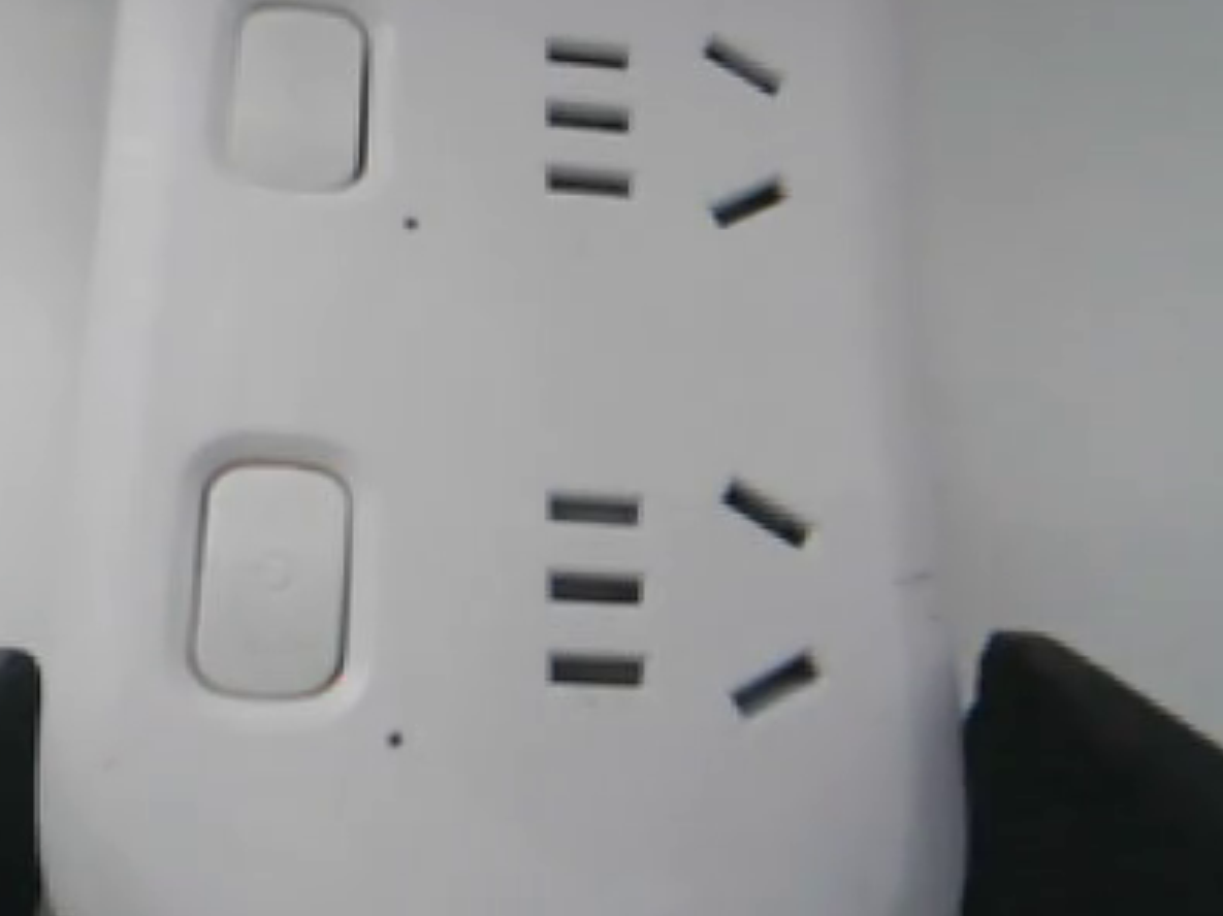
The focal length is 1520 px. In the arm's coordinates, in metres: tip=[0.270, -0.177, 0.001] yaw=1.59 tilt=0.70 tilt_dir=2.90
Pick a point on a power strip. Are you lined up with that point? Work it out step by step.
Power strip: at (496, 787)
Where the gripper would land if lowered straight down: (511, 813)
Gap right in the picture ~ -0.003 m
Gap up in the picture ~ 0.001 m
Picture right, in the arm's axes = (cos(yaw), sin(yaw)) = (cos(1.59), sin(1.59)) = (-0.019, 1.000)
Picture up, in the arm's axes = (-sin(yaw), cos(yaw)) = (-1.000, -0.019)
Move = gap right * picture right + gap up * picture up = -0.003 * (-0.019, 1.000) + 0.001 * (-1.000, -0.019) = (-0.001, -0.003) m
New position = tip + move = (0.270, -0.177) + (-0.001, -0.003) = (0.269, -0.180) m
Distance to move = sqrt((-0.001)**2 + (-0.003)**2) = 0.003 m
Lined up (within 0.02 m)? 0.003 < 0.02, so yes
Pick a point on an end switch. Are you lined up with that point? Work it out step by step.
End switch: at (270, 577)
Where the gripper would land if lowered straight down: (511, 813)
Gap right in the picture ~ -0.021 m
Gap up in the picture ~ 0.016 m
Picture right, in the arm's axes = (cos(yaw), sin(yaw)) = (cos(1.59), sin(1.59)) = (-0.019, 1.000)
Picture up, in the arm's axes = (-sin(yaw), cos(yaw)) = (-1.000, -0.019)
Move = gap right * picture right + gap up * picture up = -0.021 * (-0.019, 1.000) + 0.016 * (-1.000, -0.019) = (-0.016, -0.021) m
New position = tip + move = (0.270, -0.177) + (-0.016, -0.021) = (0.254, -0.198) m
Distance to move = sqrt((-0.016)**2 + (-0.021)**2) = 0.026 m
Lined up (within 0.02 m)? 0.026 >= 0.02, so no
